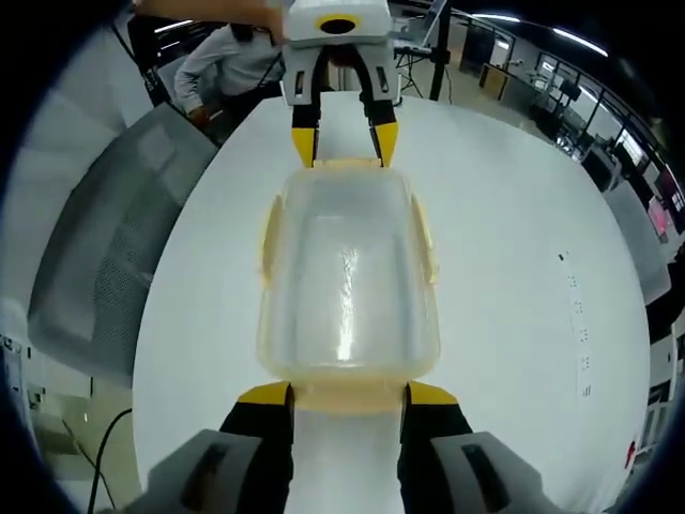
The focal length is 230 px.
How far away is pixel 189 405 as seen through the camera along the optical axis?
15.8 cm

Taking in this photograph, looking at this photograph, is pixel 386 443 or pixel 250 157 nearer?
pixel 386 443

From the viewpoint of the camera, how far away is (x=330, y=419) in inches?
6.34

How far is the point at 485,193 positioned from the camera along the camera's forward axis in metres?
0.279

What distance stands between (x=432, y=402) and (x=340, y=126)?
427 mm

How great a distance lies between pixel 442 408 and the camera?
2.90 inches

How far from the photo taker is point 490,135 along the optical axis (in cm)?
38.0

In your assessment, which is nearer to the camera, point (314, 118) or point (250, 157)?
point (314, 118)

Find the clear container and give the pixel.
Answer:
[345, 289]

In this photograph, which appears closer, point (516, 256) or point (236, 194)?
point (516, 256)

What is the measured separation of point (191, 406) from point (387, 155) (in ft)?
1.020

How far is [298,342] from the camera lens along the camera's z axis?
0.177 meters

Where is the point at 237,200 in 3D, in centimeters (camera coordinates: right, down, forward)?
(-14.5, -9.7, 27.1)

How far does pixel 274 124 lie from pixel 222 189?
7.85 inches

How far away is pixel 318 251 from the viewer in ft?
0.702

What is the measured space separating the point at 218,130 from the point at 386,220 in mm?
1082

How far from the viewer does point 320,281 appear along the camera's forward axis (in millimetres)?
202

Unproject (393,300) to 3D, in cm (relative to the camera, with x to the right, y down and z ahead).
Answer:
(4.4, 2.5, 19.5)
